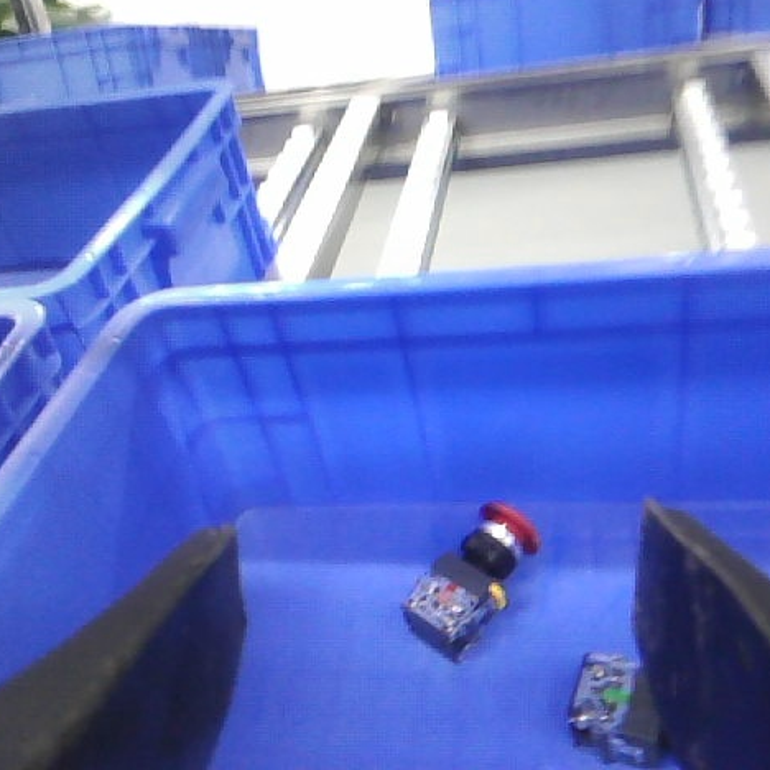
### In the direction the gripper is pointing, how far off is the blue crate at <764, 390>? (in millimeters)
277 mm

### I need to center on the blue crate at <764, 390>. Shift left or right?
Right

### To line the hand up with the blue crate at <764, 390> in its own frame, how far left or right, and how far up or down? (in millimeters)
Right: 166 mm, then down: 88 mm

